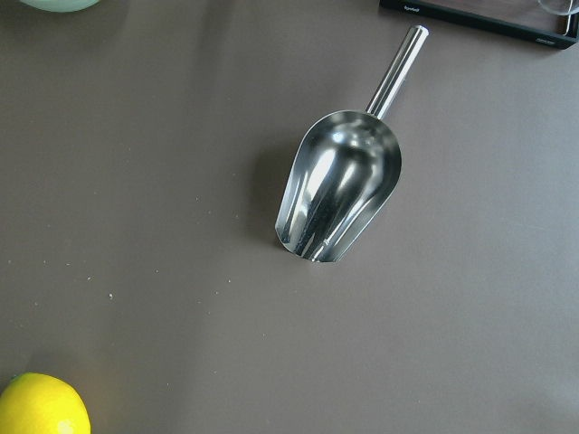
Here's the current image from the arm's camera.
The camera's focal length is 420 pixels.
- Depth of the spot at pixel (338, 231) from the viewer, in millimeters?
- It's about 396 mm away.
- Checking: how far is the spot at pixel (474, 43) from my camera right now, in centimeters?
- Estimated at 44.2 cm.
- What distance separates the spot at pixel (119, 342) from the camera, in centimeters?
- 39.8 cm.
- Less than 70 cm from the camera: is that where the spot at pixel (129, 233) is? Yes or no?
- Yes
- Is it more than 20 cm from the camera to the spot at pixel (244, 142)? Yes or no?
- Yes
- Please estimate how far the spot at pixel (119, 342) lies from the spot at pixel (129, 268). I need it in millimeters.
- Around 71 mm.
